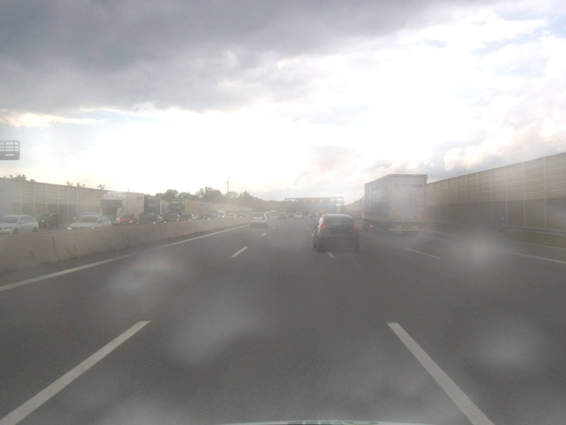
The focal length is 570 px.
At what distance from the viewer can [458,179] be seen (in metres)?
66.9

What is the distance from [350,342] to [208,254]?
14.4m

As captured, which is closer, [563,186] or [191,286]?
[191,286]

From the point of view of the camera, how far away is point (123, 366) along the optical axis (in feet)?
19.1

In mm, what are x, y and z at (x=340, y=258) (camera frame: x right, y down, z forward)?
(1962, 1494, 19614)

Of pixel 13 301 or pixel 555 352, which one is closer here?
pixel 555 352

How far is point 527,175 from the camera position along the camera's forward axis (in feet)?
153

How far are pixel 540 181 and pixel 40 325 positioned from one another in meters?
43.4

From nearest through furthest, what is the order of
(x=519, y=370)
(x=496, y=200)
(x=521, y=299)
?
(x=519, y=370), (x=521, y=299), (x=496, y=200)

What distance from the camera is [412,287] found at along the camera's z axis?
1187 centimetres

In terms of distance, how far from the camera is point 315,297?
10.5 m

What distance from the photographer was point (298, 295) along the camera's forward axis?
1057 cm

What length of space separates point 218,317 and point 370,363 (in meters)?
3.14

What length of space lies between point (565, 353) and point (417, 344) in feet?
5.24

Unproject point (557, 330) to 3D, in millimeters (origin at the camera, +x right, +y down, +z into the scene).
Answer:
(3584, 1471, 7348)

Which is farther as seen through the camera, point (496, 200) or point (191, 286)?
point (496, 200)

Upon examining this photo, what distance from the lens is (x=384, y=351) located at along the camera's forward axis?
6351 mm

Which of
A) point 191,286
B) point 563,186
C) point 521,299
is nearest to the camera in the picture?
point 521,299

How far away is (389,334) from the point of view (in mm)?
7239

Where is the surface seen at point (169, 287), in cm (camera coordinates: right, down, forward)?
(-230, 145, 1169)

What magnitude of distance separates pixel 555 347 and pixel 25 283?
414 inches

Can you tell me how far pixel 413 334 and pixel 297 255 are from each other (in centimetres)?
1370

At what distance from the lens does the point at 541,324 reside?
25.7 feet
